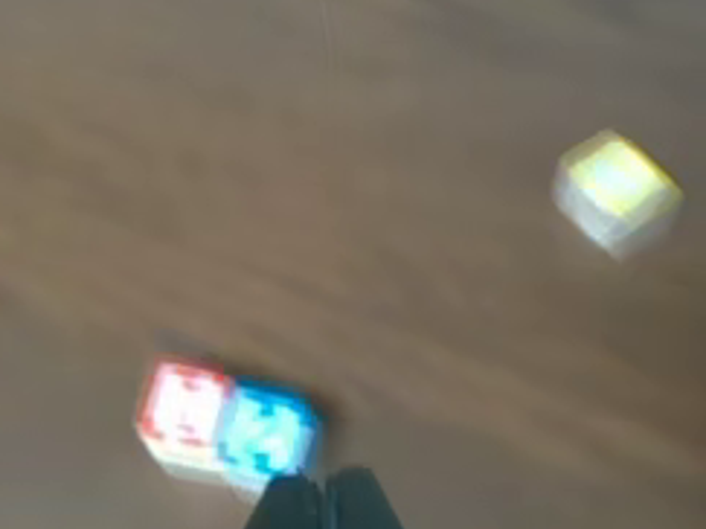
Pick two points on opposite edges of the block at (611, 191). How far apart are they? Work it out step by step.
Real size ≈ 4.1 cm
Edges: (578, 226), (645, 158)
Apparent size = √((645 - 578)² + (226 - 158)²) = 95 px
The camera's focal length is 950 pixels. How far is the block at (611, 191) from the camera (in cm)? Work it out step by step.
Distance from the camera = focal length · real size / apparent size = 950 · 4.1 / 95 = 41.0 cm
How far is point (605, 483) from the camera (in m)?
0.360
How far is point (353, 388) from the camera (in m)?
0.388
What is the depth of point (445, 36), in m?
0.486
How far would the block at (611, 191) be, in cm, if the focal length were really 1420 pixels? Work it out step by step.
Distance from the camera = focal length · real size / apparent size = 1420 · 4.1 / 95 = 61.3 cm
